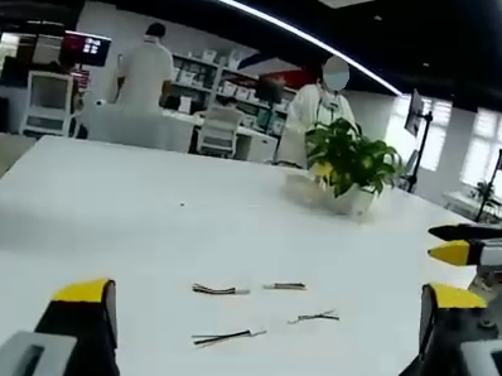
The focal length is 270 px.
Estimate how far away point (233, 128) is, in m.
3.292
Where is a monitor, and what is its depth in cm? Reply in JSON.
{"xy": [82, 49], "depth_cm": 235.5}
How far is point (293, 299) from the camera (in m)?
0.401
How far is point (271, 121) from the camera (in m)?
4.693
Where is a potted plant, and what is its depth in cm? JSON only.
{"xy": [355, 164], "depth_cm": 87.8}
